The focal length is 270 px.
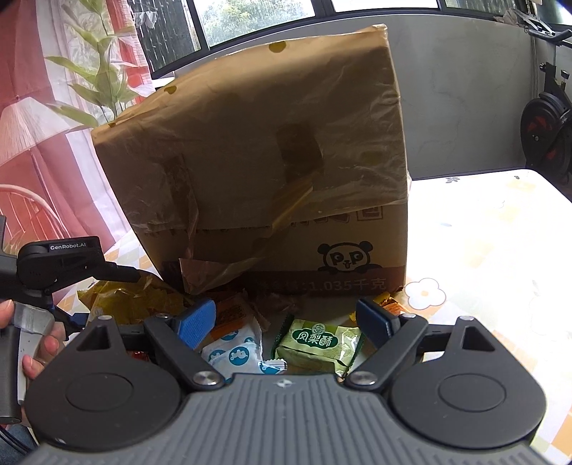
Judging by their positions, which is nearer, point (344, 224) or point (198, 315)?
point (198, 315)

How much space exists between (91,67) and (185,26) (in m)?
1.154

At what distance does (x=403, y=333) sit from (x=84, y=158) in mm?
710

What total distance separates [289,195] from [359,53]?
103mm

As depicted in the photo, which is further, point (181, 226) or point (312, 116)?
point (181, 226)

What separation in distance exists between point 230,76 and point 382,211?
14.6 centimetres

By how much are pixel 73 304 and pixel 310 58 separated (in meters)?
0.530

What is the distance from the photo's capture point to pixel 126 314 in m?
0.235

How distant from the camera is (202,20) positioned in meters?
1.156

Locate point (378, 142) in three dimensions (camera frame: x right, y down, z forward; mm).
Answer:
(63, -63, 162)

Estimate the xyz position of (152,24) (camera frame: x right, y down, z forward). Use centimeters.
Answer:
(-85.2, -137.0, 115.1)

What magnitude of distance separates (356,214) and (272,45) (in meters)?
0.135

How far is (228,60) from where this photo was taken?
5.67 inches

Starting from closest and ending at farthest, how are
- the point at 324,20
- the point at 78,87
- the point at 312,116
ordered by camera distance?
the point at 312,116 → the point at 78,87 → the point at 324,20

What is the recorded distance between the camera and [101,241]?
0.553 meters

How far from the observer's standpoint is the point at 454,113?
3.901 ft

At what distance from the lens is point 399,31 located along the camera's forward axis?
0.990 meters

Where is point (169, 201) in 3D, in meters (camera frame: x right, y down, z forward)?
(-0.109, -0.033, 0.234)

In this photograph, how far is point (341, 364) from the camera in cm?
18.4

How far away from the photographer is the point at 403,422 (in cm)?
4.1

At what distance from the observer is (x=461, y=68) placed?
1022 mm

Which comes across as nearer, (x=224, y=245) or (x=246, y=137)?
(x=246, y=137)

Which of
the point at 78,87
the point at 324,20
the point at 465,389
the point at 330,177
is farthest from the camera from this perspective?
the point at 324,20
